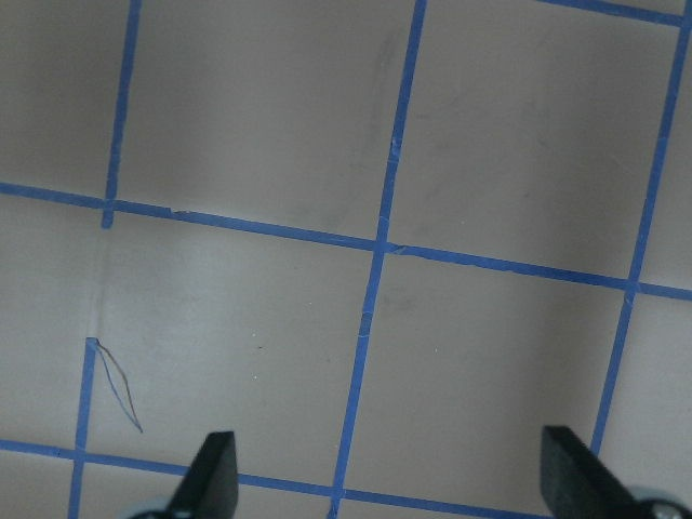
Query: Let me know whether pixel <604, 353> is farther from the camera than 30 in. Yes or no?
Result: no
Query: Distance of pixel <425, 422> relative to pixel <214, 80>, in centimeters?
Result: 36.6 cm
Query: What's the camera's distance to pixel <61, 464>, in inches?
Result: 18.7 in
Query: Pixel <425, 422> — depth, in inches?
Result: 18.7 in
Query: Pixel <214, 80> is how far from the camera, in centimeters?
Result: 44.0 cm
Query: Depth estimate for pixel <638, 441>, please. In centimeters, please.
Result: 48.2 cm
